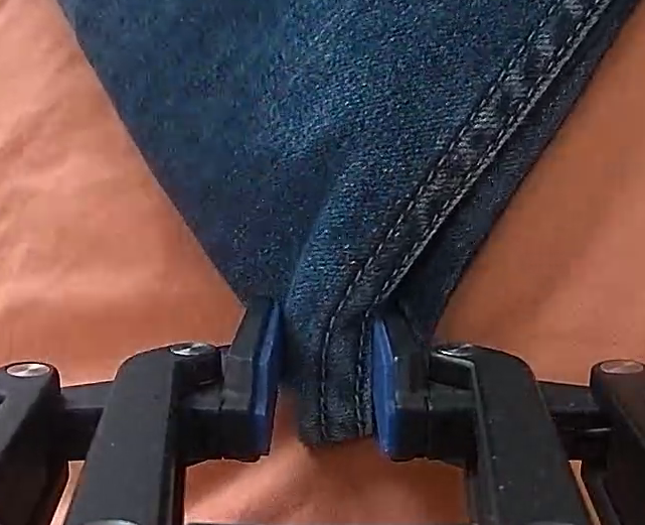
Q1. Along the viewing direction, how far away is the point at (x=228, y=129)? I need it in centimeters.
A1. approximately 16.3 cm

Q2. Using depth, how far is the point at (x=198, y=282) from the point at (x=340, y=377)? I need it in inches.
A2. approximately 2.1 in

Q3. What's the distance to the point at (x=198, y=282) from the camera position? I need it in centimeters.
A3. approximately 17.6 cm

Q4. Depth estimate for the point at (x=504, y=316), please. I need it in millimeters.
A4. approximately 142 mm

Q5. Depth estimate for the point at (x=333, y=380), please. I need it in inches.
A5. approximately 5.4 in

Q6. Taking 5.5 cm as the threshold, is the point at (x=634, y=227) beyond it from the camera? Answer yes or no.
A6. yes

